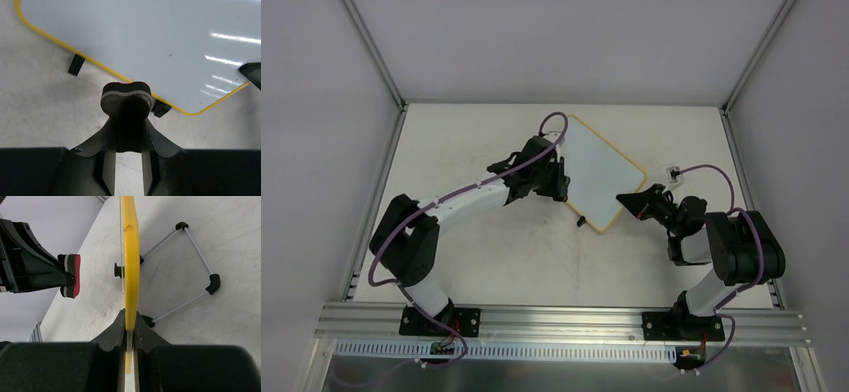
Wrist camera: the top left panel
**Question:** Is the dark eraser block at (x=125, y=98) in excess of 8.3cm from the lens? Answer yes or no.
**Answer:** Yes.

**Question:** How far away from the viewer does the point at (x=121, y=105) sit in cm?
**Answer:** 11.4cm.

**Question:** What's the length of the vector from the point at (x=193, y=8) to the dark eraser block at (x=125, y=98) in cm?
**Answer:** 12.7cm.

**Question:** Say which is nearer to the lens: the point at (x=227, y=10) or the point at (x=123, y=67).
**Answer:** The point at (x=227, y=10).

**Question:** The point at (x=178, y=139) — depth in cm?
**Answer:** 31.2cm.

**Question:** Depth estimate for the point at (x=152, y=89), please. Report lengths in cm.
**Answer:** 24.3cm.

